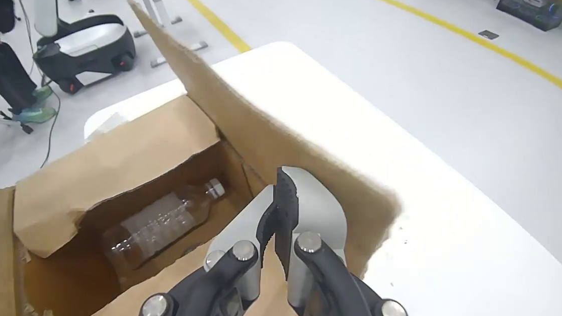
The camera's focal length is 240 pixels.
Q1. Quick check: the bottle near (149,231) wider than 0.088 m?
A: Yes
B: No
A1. B

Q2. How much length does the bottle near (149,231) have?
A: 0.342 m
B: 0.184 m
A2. B

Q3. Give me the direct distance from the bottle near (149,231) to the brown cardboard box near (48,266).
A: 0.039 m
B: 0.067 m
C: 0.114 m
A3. C

